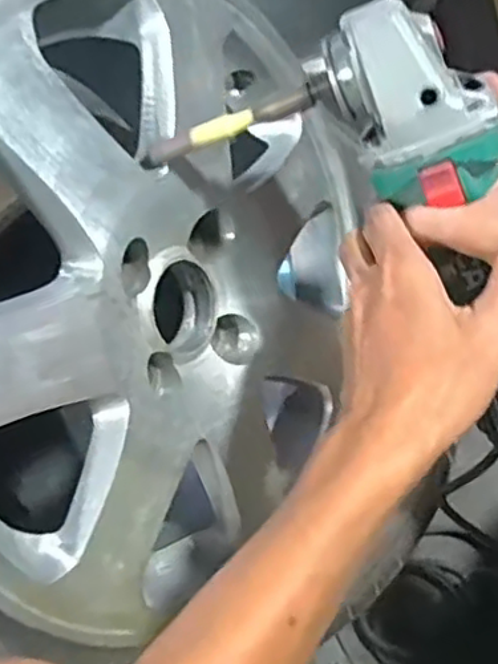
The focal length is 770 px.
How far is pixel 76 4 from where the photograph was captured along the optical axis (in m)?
0.455

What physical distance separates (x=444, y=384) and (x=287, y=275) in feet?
1.070

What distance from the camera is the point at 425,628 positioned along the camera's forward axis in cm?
70.8

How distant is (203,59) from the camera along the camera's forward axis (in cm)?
49.2

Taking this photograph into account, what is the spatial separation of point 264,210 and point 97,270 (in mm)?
157

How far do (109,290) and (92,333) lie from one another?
1.07 inches

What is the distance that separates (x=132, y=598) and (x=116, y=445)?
0.310 feet

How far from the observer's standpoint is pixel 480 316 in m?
0.361

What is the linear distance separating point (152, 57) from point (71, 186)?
11.6 centimetres

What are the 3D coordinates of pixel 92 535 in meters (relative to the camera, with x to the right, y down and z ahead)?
(-0.084, 0.112, 0.421)

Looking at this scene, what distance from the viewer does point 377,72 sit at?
38.6 cm

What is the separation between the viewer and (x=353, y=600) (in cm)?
59.3

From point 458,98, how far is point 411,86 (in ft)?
0.081

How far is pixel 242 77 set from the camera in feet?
1.874

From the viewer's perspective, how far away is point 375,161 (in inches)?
15.98

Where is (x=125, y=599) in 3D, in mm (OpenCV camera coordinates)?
(-70, 156, 445)

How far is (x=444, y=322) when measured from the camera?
1.149ft

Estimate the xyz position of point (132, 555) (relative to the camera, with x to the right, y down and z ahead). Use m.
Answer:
(-0.067, 0.131, 0.447)
